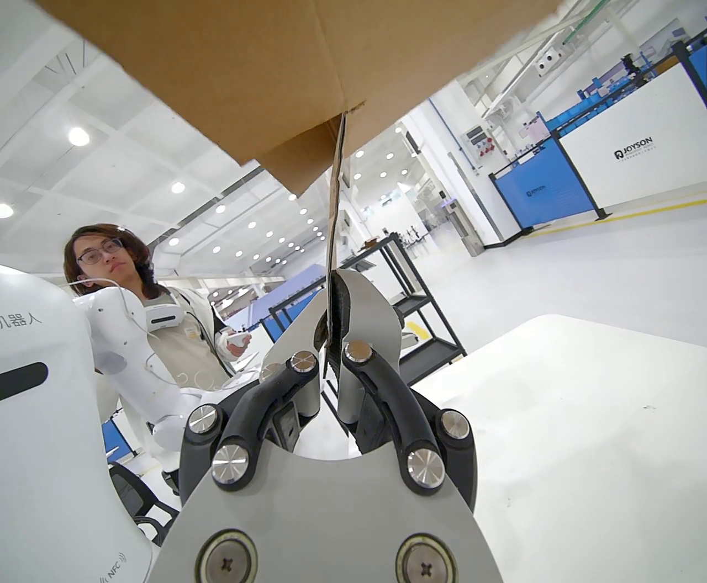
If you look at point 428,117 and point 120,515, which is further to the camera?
point 428,117

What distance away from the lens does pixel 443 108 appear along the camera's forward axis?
382.0cm

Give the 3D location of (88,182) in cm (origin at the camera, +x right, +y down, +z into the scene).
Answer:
(-286.5, -117.3, 295.3)

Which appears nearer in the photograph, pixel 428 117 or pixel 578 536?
pixel 578 536

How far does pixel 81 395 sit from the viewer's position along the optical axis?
30.3 centimetres

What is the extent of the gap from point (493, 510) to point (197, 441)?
0.419 meters

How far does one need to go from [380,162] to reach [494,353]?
5.304 meters

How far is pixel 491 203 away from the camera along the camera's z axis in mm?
3927

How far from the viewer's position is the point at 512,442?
1.237ft

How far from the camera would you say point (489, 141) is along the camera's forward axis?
12.589 ft

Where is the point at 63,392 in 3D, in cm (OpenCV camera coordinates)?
(-30.4, 12.2, 28.0)

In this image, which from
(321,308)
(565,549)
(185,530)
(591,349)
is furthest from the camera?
(591,349)

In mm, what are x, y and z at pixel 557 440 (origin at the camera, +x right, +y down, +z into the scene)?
(307, 217, 336)

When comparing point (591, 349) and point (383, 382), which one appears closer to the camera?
point (383, 382)

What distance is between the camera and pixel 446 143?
153.48 inches

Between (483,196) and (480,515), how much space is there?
4466mm

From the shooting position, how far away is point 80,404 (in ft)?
0.982

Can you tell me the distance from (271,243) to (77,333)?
17.635ft

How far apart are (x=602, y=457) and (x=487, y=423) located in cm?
17.4

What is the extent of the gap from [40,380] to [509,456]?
58.7 cm

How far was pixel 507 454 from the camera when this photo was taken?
0.366 m

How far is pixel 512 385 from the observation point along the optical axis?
0.479 metres

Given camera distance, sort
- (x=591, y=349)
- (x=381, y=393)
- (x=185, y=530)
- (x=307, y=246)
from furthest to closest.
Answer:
(x=307, y=246) > (x=591, y=349) > (x=381, y=393) > (x=185, y=530)
